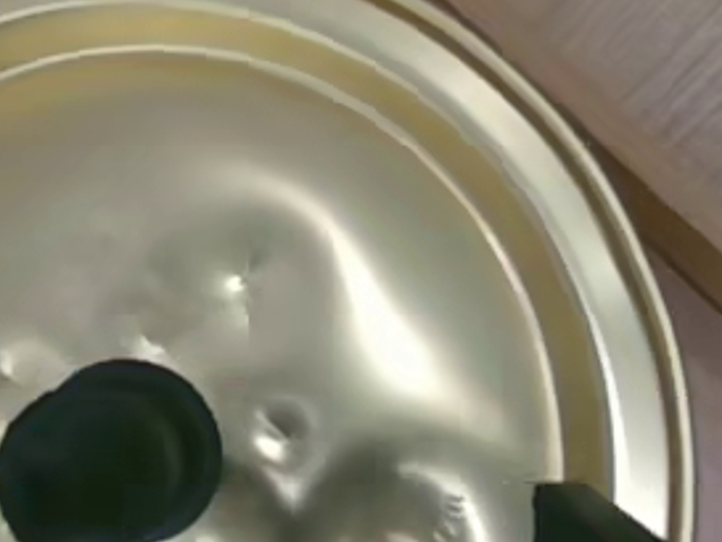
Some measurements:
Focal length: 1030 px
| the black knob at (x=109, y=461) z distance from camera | 12.8 cm |
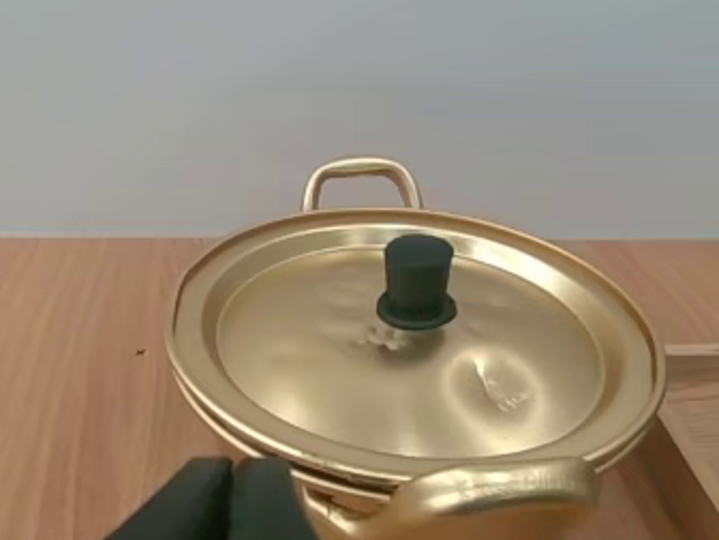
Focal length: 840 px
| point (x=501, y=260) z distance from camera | 33.6 cm |
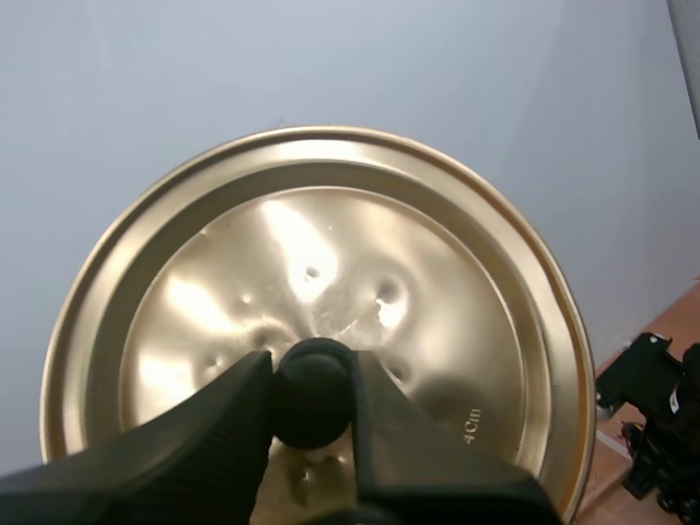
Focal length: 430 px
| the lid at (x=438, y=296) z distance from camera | 14.5 cm |
